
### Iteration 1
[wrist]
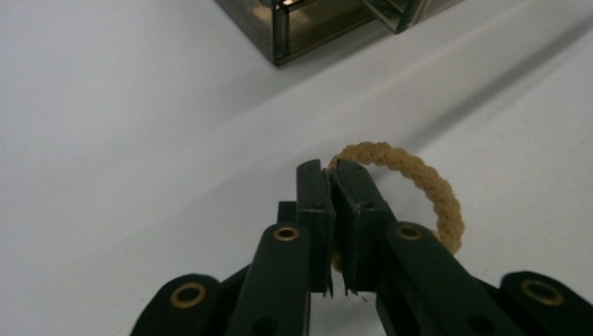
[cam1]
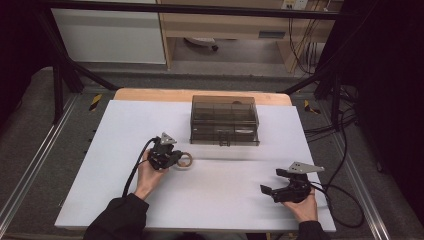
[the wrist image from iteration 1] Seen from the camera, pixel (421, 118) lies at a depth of 161 mm.
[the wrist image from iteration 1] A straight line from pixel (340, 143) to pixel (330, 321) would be 80 mm long.

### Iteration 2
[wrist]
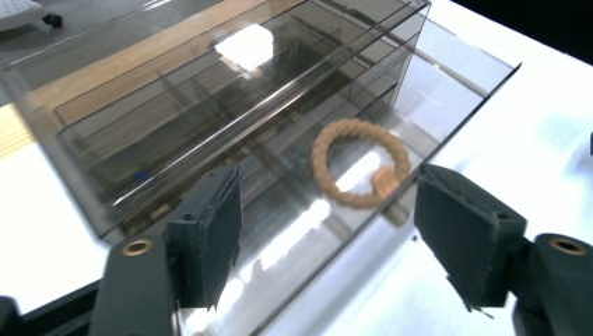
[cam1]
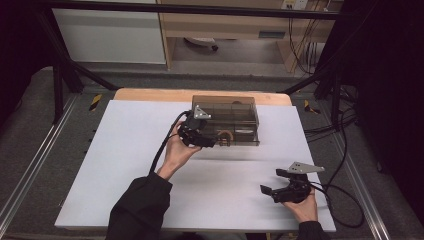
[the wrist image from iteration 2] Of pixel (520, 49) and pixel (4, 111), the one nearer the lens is pixel (4, 111).
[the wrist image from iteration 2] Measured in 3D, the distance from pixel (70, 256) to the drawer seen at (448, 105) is 341 mm.
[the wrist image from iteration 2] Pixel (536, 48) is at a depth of 337 mm.
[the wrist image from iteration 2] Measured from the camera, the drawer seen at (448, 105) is 292 mm away.
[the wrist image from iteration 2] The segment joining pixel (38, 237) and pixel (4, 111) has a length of 148 mm.
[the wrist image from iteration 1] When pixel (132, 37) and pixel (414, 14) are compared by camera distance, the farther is pixel (132, 37).
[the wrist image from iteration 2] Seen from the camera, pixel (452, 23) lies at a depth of 363 mm.
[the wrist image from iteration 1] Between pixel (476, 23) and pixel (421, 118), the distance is 93 mm.
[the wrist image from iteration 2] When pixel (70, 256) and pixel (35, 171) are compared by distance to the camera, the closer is pixel (70, 256).
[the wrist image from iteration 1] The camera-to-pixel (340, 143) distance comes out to 151 mm.
